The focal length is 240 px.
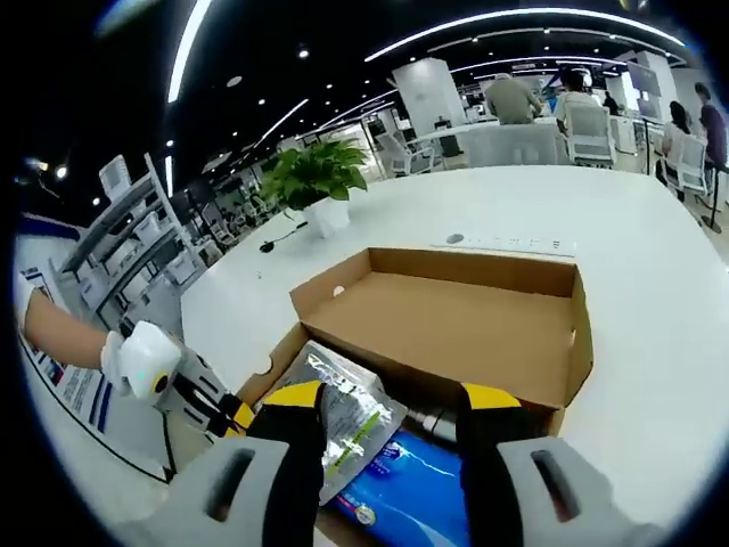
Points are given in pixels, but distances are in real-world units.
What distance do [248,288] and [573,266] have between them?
83.6cm

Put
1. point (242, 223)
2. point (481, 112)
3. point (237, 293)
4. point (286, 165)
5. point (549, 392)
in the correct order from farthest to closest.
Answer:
point (242, 223), point (481, 112), point (237, 293), point (286, 165), point (549, 392)

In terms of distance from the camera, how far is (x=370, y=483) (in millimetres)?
136

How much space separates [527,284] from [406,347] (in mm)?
161

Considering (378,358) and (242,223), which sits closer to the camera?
(378,358)

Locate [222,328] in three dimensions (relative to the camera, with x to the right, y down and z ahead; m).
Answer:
(-0.459, 0.143, 0.566)

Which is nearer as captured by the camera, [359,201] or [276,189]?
[276,189]

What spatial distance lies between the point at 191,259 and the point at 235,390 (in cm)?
198.6

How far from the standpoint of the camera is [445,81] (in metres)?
3.708

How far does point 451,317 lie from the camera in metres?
0.239

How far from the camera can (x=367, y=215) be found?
83.4cm

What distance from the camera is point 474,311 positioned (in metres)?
0.239

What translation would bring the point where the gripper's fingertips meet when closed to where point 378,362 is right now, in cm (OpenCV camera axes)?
(-1.5, 2.5, 9.1)

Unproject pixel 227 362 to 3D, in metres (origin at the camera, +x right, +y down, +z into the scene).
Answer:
(-0.347, 0.188, 0.429)

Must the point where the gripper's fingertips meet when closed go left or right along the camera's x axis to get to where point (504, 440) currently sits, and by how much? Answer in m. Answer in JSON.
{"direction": "right", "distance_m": 0.029}

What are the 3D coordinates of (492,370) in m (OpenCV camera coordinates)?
(0.083, 0.070, 0.159)

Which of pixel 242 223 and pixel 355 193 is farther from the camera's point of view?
pixel 242 223

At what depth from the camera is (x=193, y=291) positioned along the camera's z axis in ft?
3.646

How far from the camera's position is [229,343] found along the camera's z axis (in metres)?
0.490

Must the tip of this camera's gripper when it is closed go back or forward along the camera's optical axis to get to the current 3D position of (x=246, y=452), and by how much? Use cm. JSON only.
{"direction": "back", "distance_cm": 8.1}

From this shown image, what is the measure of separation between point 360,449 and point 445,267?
0.236 meters

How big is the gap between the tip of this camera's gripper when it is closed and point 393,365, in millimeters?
76

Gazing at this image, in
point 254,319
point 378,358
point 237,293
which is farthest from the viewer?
point 237,293

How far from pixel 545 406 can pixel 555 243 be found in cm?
35.9

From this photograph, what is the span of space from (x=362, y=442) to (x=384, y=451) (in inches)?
0.79

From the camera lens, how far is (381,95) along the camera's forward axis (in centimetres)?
467.2

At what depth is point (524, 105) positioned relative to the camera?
5.168 feet
